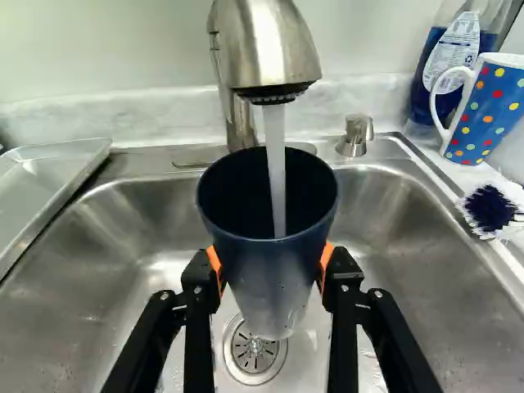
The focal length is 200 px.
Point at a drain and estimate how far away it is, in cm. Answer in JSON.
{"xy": [255, 352], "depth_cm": 33.4}
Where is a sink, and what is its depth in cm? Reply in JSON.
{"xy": [123, 246], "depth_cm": 35.9}
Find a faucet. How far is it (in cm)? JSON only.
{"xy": [274, 45], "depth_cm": 8.9}
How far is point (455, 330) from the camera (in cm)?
22.6
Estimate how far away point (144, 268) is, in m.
0.401
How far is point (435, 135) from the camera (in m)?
0.354
